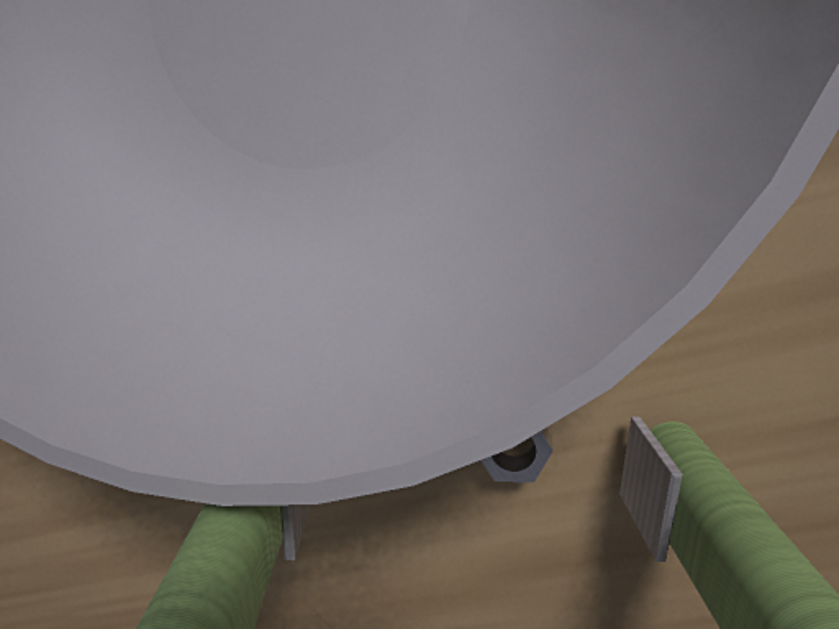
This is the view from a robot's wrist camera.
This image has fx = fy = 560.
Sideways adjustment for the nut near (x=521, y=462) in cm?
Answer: right: 1.1
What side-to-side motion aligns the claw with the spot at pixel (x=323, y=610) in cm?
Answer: left: 3.1
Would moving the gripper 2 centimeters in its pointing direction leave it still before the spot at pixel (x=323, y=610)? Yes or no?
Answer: no
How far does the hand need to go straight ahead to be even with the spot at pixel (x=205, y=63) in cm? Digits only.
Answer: 2.3
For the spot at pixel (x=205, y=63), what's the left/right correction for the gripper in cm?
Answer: left: 4.9
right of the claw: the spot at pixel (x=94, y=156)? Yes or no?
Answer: no
